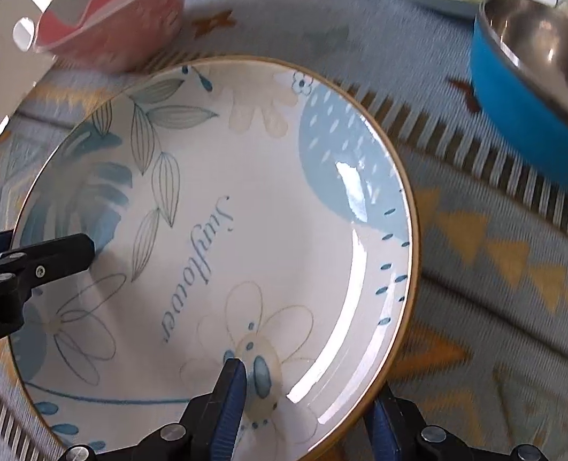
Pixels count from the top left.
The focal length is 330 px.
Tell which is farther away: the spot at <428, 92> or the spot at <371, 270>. the spot at <428, 92>
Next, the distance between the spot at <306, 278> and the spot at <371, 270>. 2.3 centimeters
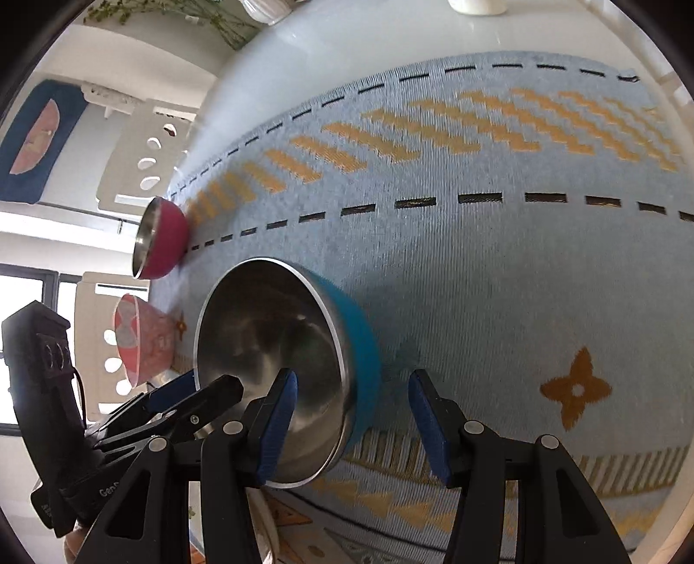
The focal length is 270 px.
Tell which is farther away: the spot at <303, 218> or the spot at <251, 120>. the spot at <251, 120>
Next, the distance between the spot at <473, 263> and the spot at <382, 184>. 8.0 centimeters
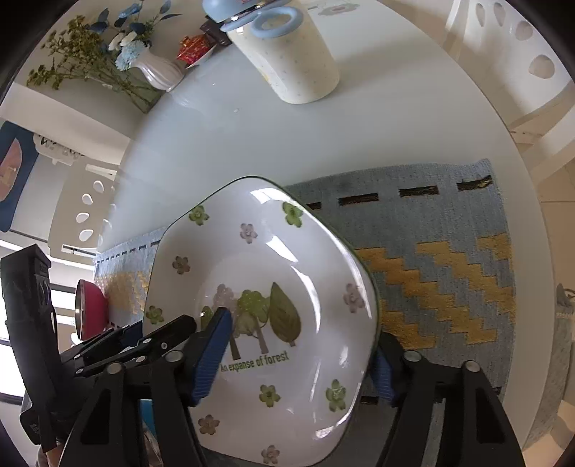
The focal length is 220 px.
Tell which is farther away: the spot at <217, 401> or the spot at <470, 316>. the spot at <217, 401>
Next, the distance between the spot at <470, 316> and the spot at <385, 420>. 7.8 centimeters
